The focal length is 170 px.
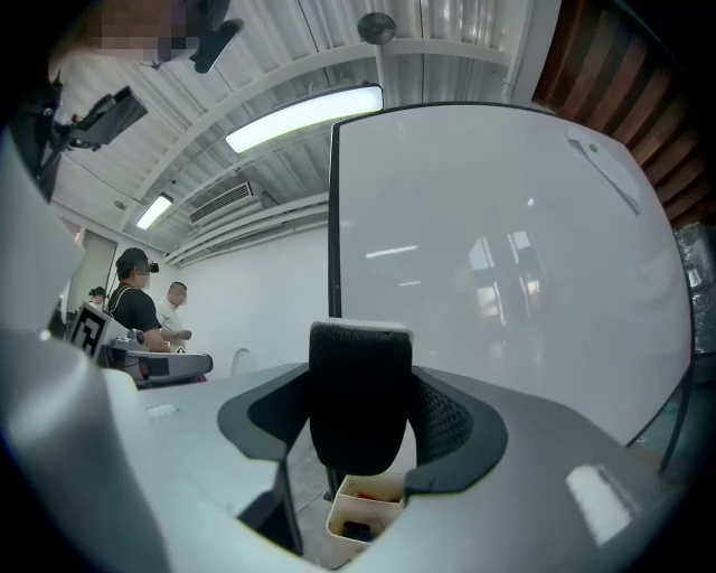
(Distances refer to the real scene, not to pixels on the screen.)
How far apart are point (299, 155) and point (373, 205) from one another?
1.780 meters

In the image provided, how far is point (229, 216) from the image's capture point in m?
1.895

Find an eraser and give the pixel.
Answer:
(358,531)

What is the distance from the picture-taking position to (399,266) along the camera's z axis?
22.8 centimetres

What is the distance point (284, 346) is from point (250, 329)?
0.637 metres

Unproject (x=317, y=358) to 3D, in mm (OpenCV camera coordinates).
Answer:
(-21, 38, 81)

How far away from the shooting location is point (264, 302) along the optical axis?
2.102 metres

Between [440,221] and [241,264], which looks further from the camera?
[241,264]

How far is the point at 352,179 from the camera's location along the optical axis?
28.7 cm

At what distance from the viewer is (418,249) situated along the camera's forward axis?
0.226 metres

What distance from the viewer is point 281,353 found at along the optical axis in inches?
73.17

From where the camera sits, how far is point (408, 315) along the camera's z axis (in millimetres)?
211

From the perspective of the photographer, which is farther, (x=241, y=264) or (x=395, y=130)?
(x=241, y=264)

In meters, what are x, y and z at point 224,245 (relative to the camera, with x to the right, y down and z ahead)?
(-2.453, -0.701, 2.552)

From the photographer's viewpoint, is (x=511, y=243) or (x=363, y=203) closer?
(x=511, y=243)

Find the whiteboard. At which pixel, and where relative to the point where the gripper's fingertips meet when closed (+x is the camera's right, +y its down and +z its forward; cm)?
[505, 259], offset (20.7, -8.7, 8.1)

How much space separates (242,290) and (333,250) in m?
2.646

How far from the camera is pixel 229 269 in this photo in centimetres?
244.5

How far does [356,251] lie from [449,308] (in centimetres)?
15.3
